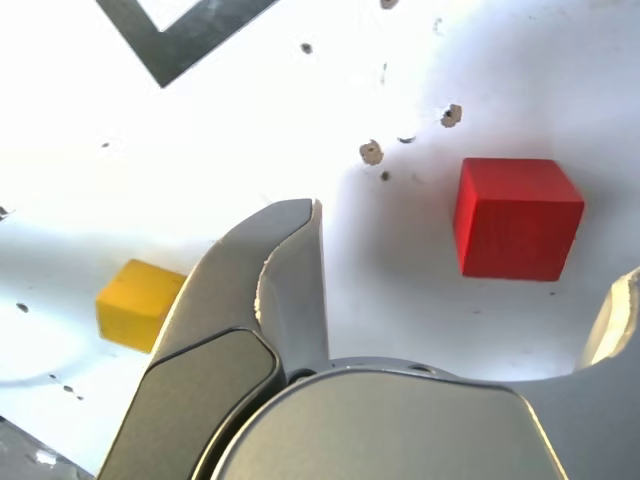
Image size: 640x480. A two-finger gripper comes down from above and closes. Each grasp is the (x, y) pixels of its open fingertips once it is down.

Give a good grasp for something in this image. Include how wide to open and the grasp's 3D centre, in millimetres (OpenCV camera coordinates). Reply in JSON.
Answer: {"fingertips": [[432, 216], [585, 187]], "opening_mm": 65, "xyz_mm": [85, -17, 177]}

